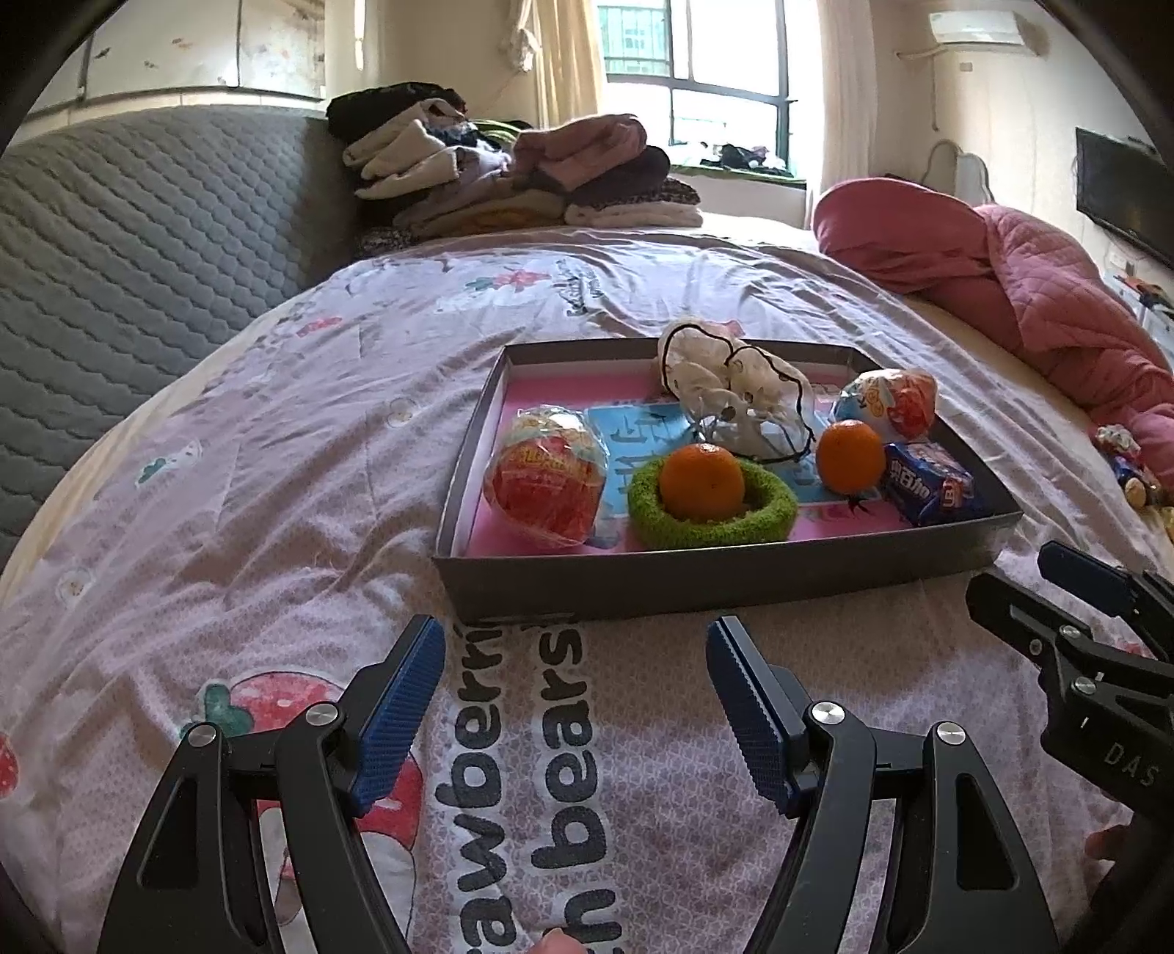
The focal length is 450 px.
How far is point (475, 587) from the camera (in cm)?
16.8
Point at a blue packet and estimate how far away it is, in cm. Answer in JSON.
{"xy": [931, 488], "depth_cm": 18.4}
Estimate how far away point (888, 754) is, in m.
0.061
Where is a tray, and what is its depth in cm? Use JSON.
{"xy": [841, 548], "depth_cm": 15.9}
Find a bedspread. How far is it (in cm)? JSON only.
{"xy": [246, 561], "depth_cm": 20.4}
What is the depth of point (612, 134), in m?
0.903
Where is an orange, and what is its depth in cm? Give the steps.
Position in the image: (703, 485)
Edges: (658, 482), (744, 482)
Size in the image = 744 - 658 = 86 px
True size: about 3.9 cm
Depth = focal length * true size / size in the image = 450 * 3.9 / 86 = 20.4 cm
